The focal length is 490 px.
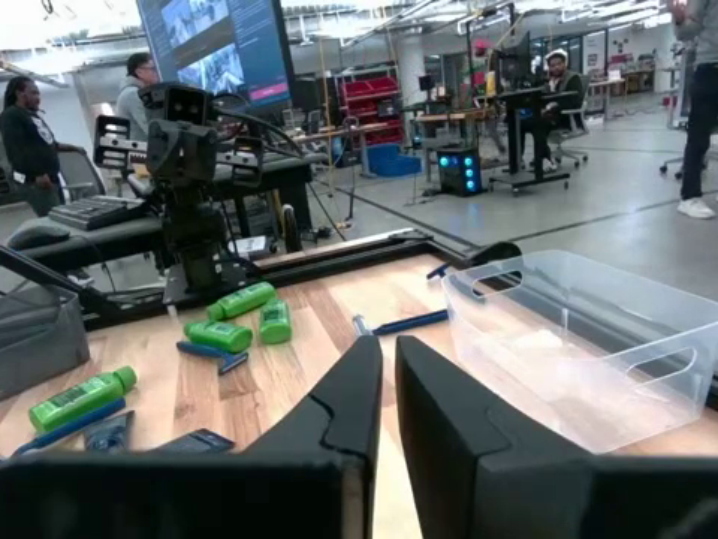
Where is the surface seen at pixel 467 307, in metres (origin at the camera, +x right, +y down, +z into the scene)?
(0.130, 0.046, 0.595)

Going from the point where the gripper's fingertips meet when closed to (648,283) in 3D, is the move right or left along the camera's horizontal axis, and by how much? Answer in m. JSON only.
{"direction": "right", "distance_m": 0.232}

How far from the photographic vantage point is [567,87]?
4995 mm

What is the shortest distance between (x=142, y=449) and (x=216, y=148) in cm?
32.4

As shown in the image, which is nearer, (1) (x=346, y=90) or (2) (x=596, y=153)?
(1) (x=346, y=90)

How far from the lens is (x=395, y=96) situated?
208.52 inches

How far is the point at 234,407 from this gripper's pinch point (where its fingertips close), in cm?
38.7

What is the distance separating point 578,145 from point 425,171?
6.256 ft

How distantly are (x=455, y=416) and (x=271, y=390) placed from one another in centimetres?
43.6

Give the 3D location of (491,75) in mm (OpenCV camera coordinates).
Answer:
(1313, -1929, 4887)

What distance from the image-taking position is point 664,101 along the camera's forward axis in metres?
6.023

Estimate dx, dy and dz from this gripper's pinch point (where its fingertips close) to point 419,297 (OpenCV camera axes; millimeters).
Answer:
(73, 18, 541)

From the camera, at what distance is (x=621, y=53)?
5696mm

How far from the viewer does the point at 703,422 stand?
360mm

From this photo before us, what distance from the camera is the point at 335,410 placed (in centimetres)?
7.0

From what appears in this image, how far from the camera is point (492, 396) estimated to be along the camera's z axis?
0.074m

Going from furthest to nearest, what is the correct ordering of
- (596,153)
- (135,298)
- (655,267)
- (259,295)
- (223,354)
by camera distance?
1. (596,153)
2. (655,267)
3. (135,298)
4. (259,295)
5. (223,354)

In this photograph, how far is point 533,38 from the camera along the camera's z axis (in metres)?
5.229

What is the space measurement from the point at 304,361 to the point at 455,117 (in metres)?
4.988

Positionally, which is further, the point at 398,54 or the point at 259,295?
the point at 398,54

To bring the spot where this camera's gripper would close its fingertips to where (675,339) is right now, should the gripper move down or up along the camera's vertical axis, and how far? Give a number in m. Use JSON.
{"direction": "down", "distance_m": 0.027}

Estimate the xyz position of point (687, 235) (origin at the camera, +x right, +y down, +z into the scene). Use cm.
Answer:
(219.4, -22.4, 331.2)

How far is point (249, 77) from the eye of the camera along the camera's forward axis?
110.8cm

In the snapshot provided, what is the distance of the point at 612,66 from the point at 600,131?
0.738 meters

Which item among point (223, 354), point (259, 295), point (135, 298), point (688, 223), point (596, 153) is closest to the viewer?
point (223, 354)

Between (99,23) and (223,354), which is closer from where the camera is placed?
(223,354)

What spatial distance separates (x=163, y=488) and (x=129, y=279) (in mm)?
1180
